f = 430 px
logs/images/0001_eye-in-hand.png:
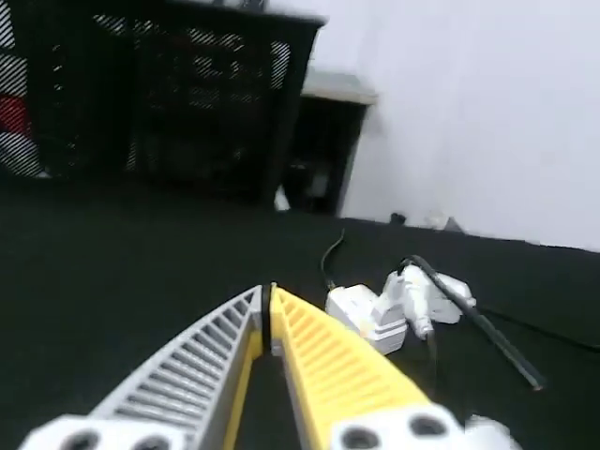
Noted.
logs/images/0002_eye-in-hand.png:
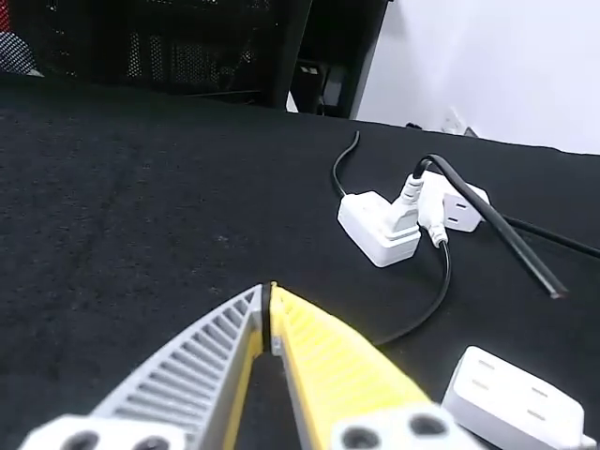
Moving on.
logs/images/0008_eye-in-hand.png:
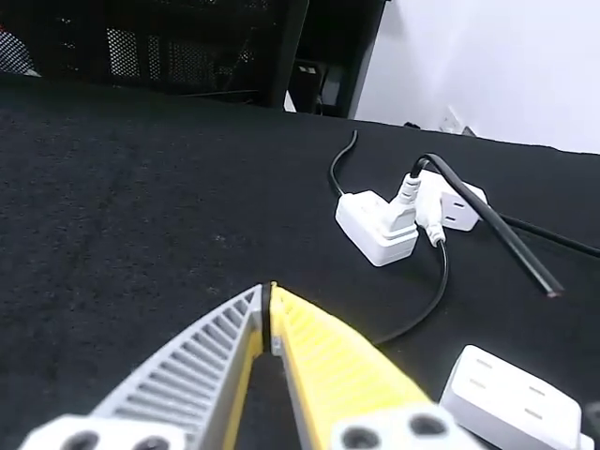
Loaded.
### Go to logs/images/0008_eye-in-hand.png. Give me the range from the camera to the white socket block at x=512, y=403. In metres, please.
0.17m.

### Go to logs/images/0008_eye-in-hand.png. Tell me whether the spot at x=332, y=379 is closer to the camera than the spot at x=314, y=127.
Yes.

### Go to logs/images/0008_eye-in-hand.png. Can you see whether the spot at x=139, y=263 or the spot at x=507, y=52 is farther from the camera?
The spot at x=507, y=52.

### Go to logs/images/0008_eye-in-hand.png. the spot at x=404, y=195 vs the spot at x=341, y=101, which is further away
The spot at x=341, y=101.

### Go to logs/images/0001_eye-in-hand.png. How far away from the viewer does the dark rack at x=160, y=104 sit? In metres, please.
0.55m.

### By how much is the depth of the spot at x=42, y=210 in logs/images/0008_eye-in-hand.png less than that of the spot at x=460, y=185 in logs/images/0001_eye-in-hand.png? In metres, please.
1.38m.

